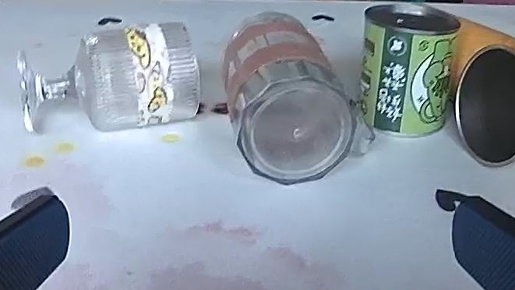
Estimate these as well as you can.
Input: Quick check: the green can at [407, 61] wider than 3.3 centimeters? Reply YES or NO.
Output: YES.
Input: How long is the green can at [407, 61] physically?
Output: 10.4 centimeters.
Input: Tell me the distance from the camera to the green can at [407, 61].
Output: 40.0 centimeters.
